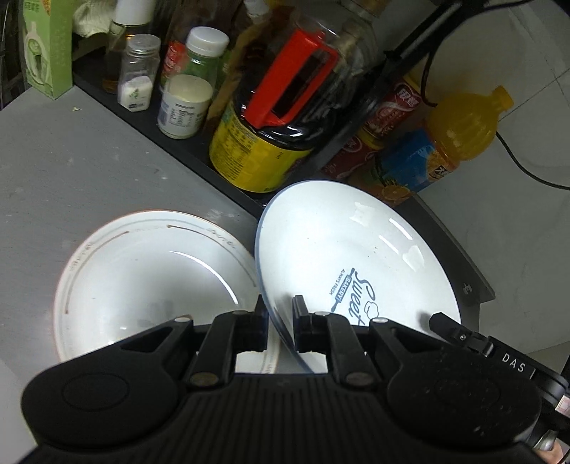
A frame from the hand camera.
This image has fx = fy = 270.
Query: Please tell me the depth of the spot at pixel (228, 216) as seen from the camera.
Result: 278mm
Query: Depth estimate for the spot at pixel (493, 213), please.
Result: 360mm
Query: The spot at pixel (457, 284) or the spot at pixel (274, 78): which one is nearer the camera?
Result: the spot at pixel (274, 78)
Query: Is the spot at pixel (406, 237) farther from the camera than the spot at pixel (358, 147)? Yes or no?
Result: no
